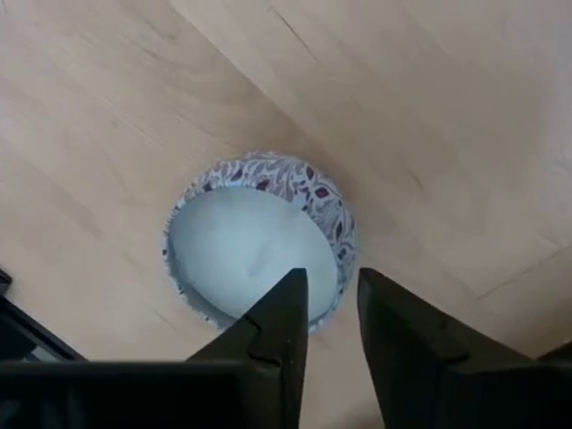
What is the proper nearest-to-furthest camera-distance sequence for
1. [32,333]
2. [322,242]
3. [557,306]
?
[322,242] < [557,306] < [32,333]

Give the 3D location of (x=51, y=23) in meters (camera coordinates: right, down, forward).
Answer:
(-0.082, -0.067, 0.136)

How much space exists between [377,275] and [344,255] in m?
0.02

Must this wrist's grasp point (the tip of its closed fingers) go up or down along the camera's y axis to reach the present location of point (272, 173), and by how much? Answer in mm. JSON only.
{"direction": "up", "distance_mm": 31}

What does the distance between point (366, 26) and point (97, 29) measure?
0.09 m

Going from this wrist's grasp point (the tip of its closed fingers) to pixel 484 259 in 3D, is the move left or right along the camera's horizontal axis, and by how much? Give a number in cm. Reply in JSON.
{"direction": "right", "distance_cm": 5.8}

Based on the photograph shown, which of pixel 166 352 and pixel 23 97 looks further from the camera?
pixel 166 352

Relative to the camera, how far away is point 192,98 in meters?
0.14

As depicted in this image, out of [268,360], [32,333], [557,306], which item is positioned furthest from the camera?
[32,333]

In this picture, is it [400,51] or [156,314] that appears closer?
[400,51]

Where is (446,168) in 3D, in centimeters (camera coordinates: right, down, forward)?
(5.2, -1.5, 12.4)

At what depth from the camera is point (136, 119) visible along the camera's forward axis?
144mm

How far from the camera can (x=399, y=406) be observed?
0.07m

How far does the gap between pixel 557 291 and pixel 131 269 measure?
174 millimetres

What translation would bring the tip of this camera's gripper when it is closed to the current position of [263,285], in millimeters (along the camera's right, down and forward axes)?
(-20, 4, 16)

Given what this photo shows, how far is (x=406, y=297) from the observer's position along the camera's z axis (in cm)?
8.4

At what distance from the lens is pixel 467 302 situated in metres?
0.14

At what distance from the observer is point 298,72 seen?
0.401 feet

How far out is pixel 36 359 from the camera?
233 millimetres

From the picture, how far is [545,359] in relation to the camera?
0.479 ft

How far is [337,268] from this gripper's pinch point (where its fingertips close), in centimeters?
0.6

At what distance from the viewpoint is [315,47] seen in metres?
0.12

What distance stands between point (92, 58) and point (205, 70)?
0.04 metres

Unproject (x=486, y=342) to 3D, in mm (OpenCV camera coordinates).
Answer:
(33, 21, 63)

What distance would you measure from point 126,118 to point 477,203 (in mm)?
129

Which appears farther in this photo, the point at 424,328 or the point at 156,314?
the point at 156,314
